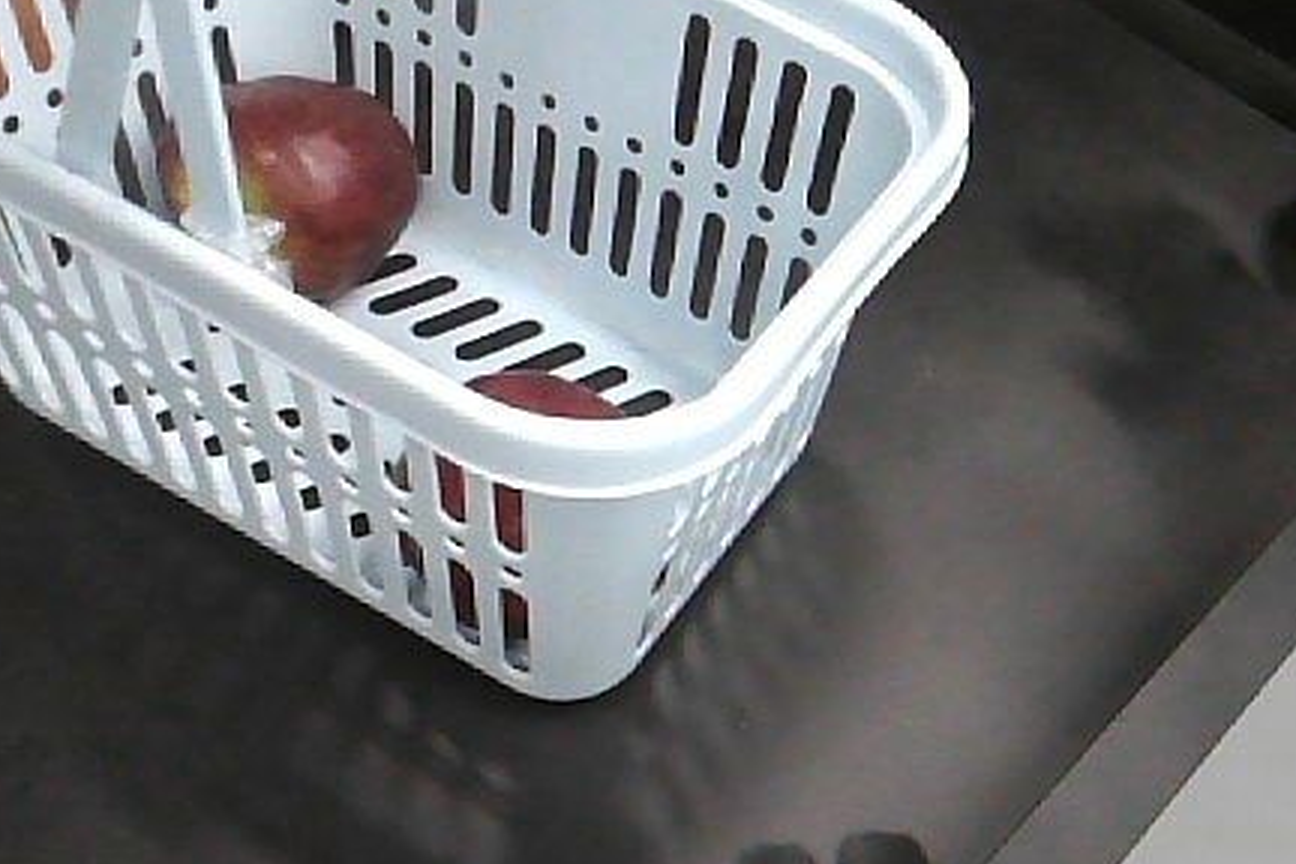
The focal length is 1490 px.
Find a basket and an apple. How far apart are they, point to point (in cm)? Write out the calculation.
Basket: pixel (775, 160), depth ~ 46.3 cm
Apple: pixel (328, 160), depth ~ 46.4 cm
Gap across the image ~ 13.9 cm
Depth gap = 46.4 - 46.3 = 0.1 cm
Distance = sqrt(gap across the image**2 + depth gap**2) = sqrt(13.9**2 + 0.1**2) = 13.9 cm
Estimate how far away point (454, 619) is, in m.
0.419
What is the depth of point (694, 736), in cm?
45.3
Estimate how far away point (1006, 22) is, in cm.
70.3
